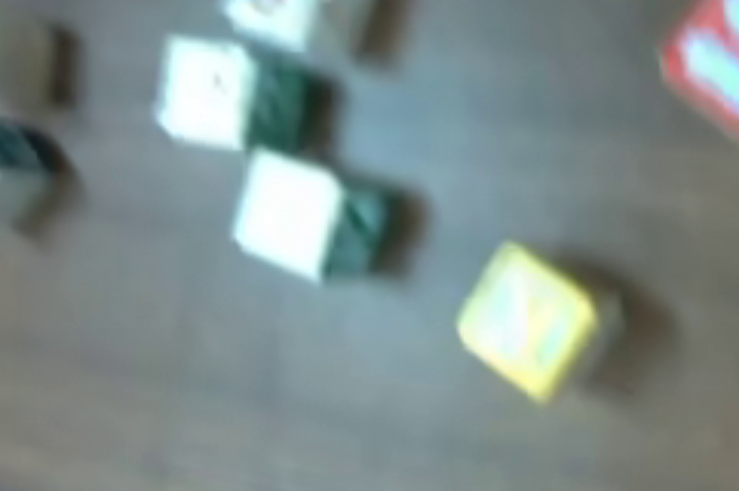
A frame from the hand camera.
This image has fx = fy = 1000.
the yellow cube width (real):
4 cm
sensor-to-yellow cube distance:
27 cm
